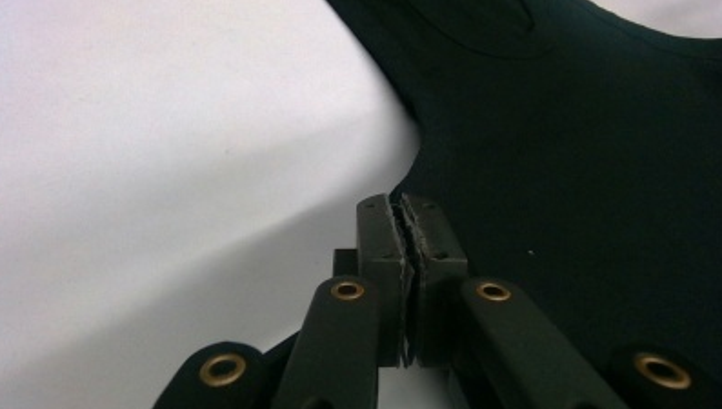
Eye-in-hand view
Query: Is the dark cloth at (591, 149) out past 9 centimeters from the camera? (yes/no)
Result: yes
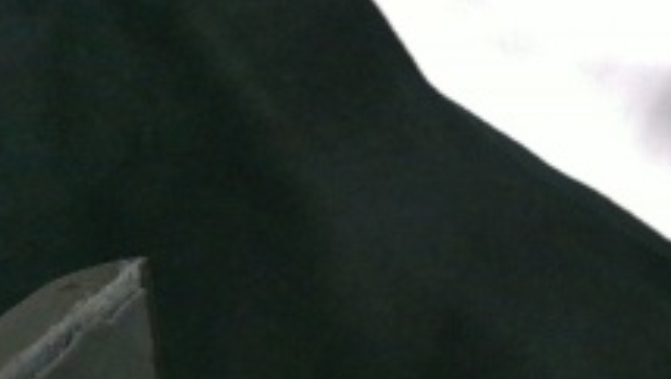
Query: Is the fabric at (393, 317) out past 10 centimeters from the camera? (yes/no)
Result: yes
